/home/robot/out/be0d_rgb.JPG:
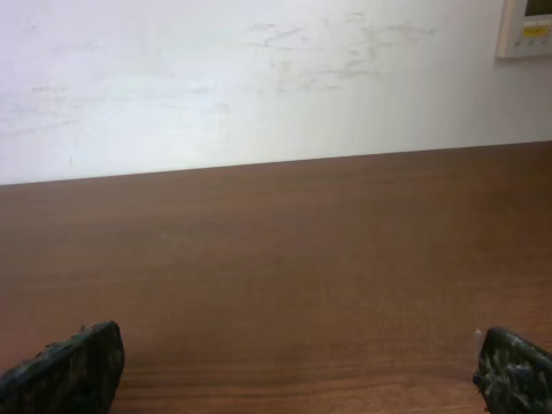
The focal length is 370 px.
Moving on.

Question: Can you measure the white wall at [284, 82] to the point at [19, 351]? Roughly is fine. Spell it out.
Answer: forty-five centimetres

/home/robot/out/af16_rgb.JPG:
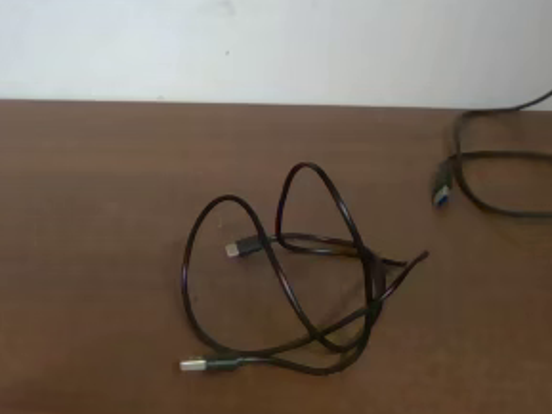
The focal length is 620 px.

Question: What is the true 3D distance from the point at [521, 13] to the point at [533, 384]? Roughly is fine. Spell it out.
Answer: thirty-seven centimetres

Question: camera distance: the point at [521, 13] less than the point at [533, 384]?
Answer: no

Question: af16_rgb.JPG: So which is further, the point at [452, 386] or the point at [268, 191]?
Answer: the point at [268, 191]

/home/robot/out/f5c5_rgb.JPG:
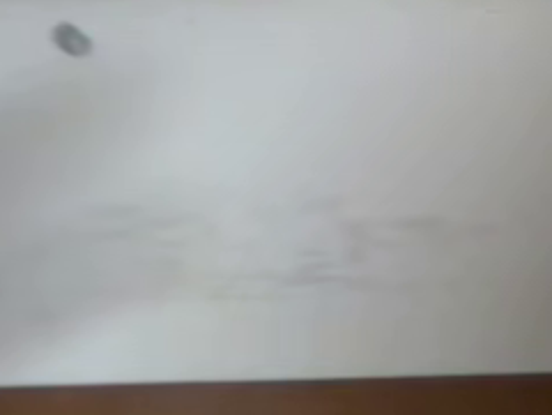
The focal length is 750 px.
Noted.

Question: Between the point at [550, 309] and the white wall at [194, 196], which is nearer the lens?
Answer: the white wall at [194, 196]

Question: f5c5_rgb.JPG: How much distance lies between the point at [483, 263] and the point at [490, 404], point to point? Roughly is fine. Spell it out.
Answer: fifteen centimetres

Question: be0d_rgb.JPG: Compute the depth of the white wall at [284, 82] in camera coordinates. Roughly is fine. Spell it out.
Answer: fifty-six centimetres

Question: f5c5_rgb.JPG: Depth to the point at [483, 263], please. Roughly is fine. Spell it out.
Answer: fifty-two centimetres

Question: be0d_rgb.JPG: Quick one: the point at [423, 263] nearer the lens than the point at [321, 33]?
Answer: yes

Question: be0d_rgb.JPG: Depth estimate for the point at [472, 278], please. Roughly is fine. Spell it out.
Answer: thirty-four centimetres

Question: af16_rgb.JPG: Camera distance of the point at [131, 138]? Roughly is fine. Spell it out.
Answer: fifty-six centimetres

